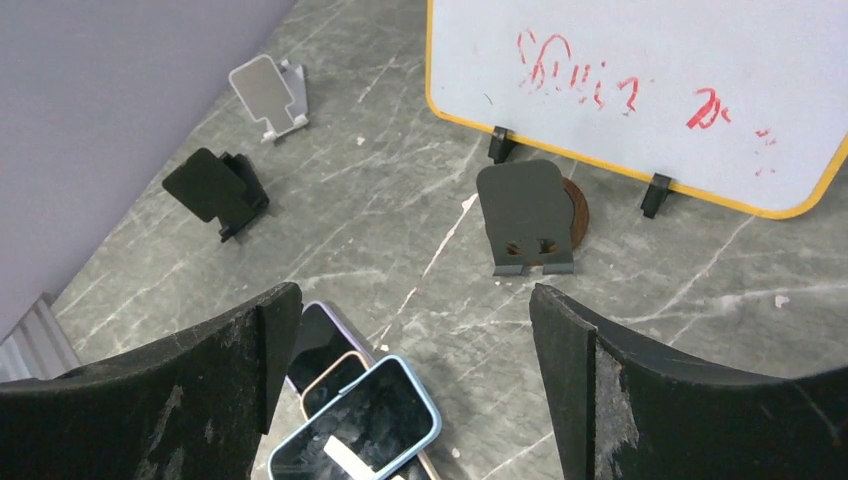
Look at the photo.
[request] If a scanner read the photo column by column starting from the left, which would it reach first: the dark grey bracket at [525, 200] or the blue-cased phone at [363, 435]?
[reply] The blue-cased phone.
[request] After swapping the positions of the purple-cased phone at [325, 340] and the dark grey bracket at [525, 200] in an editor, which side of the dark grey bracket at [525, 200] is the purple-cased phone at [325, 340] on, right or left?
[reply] Right.
